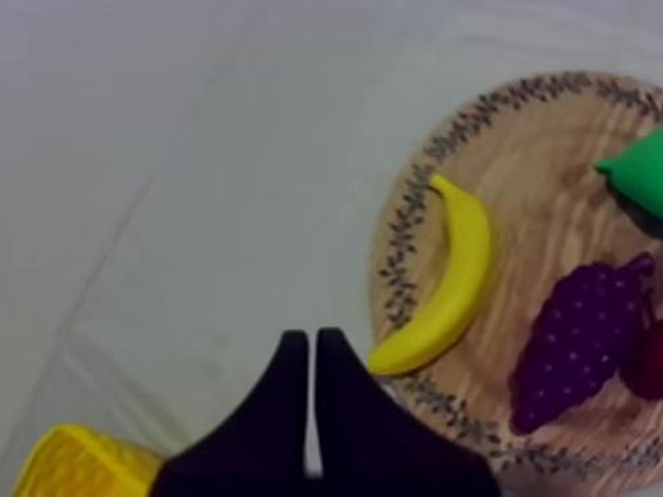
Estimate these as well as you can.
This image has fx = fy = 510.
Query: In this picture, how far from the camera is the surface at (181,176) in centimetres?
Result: 52.3 centimetres
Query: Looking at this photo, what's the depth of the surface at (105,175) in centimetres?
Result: 50.5 centimetres
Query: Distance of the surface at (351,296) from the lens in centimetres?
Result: 40.9 centimetres
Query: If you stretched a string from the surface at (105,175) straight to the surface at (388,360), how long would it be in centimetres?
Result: 36.0 centimetres
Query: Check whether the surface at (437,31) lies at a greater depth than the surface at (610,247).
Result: Yep
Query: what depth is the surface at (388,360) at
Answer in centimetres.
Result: 33.8 centimetres
